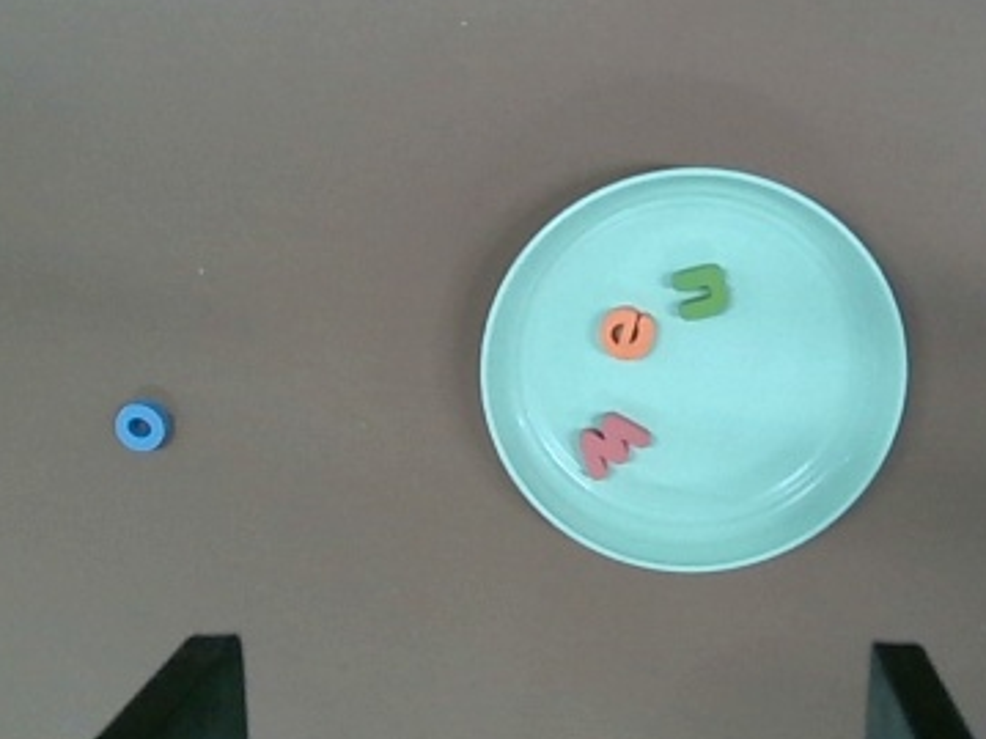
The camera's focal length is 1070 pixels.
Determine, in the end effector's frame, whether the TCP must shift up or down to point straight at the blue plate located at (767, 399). It's down.
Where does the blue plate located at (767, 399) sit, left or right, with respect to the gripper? Right, no doubt.
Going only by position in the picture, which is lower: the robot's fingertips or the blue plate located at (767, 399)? The robot's fingertips are lower in the picture.
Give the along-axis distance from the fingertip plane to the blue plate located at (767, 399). 0.354 m along the approach axis.
